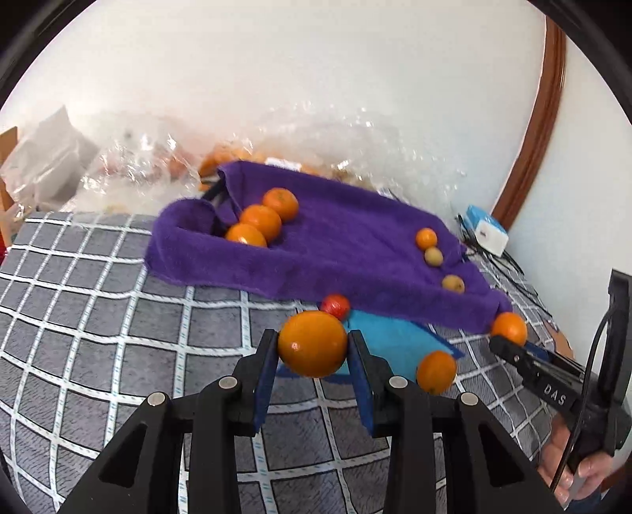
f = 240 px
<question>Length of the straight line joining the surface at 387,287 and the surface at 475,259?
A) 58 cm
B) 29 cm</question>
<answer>B)</answer>
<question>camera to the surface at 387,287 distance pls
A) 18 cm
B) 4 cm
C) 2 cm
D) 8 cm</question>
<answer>A)</answer>
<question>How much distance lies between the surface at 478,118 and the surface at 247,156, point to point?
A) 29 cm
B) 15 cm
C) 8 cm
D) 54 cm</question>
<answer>D)</answer>
